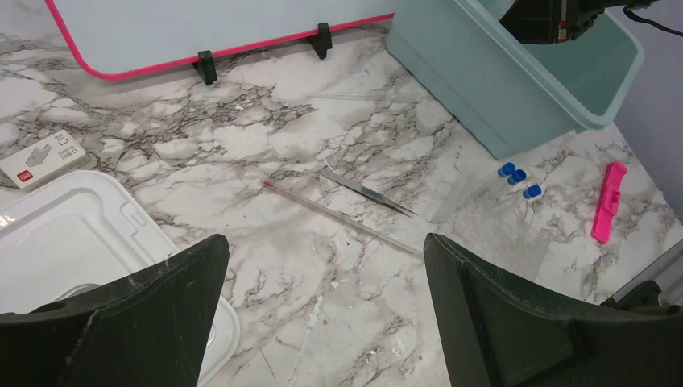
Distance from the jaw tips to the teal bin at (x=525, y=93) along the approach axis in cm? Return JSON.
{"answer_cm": 25.7}

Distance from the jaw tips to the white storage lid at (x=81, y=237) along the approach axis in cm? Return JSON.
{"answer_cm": 8.1}

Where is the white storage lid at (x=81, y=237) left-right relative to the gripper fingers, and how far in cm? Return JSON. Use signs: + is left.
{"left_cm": 21.3}

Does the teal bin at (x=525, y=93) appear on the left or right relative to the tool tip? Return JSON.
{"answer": "right"}

